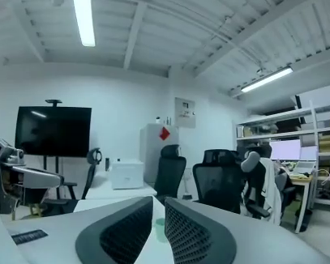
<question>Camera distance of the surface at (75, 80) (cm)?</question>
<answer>239.6 cm or so.</answer>
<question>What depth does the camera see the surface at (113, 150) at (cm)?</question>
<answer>The surface at (113, 150) sits about 251.4 cm away.</answer>
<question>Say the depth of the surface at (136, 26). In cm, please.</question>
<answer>It's 178.0 cm away.</answer>
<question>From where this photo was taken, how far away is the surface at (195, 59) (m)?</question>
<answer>The surface at (195, 59) sits about 3.051 m away.</answer>
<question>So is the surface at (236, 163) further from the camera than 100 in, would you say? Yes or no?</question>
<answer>No</answer>
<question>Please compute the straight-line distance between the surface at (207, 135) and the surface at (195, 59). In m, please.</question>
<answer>Roughly 2.172 m in a straight line.</answer>
